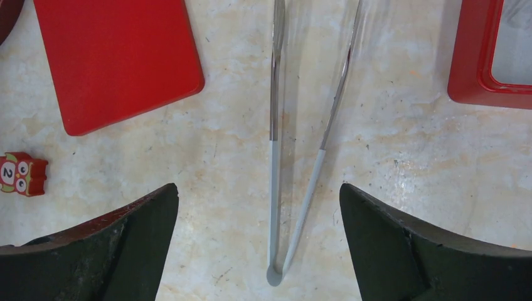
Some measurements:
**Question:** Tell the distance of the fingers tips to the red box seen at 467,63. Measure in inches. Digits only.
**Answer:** 7.7

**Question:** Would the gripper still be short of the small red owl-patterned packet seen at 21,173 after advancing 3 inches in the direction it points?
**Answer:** yes

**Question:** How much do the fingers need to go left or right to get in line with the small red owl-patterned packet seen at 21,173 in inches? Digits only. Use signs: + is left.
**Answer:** +12.6

